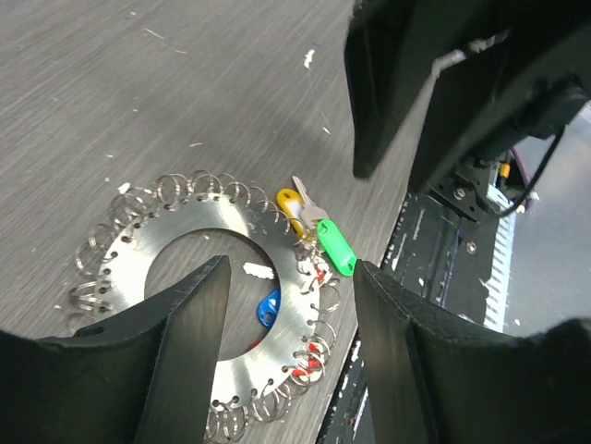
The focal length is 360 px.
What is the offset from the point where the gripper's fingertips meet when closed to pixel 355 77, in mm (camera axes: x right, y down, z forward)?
(34, -96, 45)

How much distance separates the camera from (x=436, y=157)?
0.196m

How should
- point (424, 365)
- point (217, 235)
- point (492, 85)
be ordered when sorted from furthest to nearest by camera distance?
point (217, 235) → point (492, 85) → point (424, 365)

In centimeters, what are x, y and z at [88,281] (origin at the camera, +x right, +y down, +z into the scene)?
(-12.3, 3.4, 21.2)

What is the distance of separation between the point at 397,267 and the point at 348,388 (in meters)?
0.108

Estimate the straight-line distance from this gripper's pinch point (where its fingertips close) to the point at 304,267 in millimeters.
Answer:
120

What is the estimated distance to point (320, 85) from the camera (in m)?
0.363

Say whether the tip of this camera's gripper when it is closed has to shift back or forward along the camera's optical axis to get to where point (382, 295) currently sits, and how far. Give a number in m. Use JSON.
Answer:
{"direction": "back", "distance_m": 0.049}

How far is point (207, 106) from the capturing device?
0.298 metres

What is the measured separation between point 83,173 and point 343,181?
0.201 metres

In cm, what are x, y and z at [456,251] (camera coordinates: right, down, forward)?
(15.1, 2.6, 33.8)

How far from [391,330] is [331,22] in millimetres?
417

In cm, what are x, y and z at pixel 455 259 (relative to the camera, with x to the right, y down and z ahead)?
(14.8, 3.3, 33.3)

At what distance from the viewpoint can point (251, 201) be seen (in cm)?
27.6

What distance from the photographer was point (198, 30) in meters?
0.329

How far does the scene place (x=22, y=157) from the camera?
0.226m

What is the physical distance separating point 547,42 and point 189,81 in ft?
0.822

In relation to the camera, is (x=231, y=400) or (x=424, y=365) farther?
(x=231, y=400)

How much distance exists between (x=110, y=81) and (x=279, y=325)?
0.220m

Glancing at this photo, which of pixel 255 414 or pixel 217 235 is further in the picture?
pixel 217 235

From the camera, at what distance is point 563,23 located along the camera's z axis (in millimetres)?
141

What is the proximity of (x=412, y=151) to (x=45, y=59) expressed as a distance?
1.075 ft

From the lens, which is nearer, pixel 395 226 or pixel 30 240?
pixel 30 240

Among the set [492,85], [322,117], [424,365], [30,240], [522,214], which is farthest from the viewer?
[522,214]

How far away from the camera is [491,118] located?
174 mm

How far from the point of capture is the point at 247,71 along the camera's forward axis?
0.332m

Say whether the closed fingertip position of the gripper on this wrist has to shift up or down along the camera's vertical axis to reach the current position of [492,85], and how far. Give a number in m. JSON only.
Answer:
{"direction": "up", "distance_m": 0.081}
